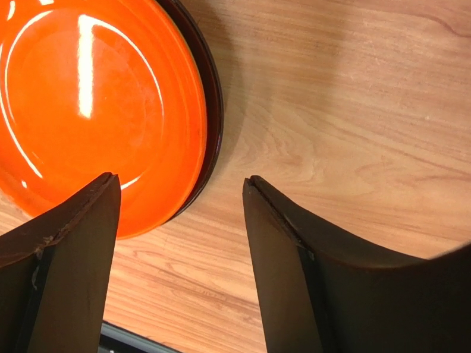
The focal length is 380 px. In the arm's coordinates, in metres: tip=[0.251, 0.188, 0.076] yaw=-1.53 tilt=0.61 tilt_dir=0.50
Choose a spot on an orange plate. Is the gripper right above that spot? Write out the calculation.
Orange plate: pixel (78, 90)
Where the gripper would land: (199, 152)
Offset right in the picture: about -0.074 m
Offset up in the picture: about 0.020 m
Picture right, in the arm's axes = (cos(yaw), sin(yaw)) = (cos(-1.53), sin(-1.53)) = (0.041, -0.999)
Picture up, in the arm's axes = (-sin(yaw), cos(yaw)) = (0.999, 0.041)
Move = offset right * picture right + offset up * picture up = -0.074 * (0.041, -0.999) + 0.020 * (0.999, 0.041) = (0.017, 0.075) m
Target = tip + move = (0.251, 0.188) + (0.017, 0.075) = (0.268, 0.263) m
Distance to move = sqrt(0.017^2 + 0.075^2) = 0.077 m
Lined up (within 0.02 m)? 0.077 >= 0.02, so no
